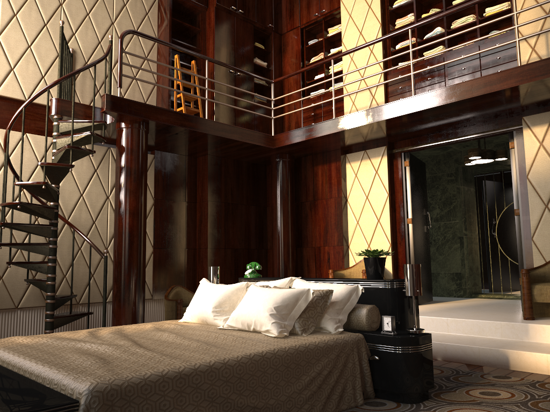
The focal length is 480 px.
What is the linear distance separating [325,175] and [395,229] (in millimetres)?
1152

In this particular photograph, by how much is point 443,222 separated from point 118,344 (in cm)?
543

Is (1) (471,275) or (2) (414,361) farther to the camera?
(1) (471,275)

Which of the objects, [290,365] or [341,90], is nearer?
[290,365]

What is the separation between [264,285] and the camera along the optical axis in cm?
338

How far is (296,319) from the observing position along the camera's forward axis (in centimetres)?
268

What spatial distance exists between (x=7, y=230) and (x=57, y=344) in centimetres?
276

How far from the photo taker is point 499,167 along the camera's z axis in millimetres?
6566

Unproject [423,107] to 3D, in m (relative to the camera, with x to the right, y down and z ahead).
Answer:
(1.41, -0.94, 4.52)

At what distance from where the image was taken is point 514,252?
6346mm

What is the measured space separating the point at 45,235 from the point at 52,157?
73cm

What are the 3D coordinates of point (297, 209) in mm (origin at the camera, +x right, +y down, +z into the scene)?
(309, 47, 6445)

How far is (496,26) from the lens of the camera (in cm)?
520

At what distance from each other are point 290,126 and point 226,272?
228 centimetres

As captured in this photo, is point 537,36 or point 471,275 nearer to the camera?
point 537,36

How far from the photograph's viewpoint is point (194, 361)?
1958 mm

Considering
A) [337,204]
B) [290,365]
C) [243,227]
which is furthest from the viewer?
[243,227]

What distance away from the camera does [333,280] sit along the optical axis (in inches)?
128

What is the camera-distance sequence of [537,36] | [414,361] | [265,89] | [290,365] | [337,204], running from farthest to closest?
[265,89] > [337,204] > [537,36] > [414,361] > [290,365]

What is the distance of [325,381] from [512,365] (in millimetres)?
1734

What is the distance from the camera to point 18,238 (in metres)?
4.73

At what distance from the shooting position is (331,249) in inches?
236

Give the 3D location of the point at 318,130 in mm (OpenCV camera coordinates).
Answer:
(499, -860, 5426)
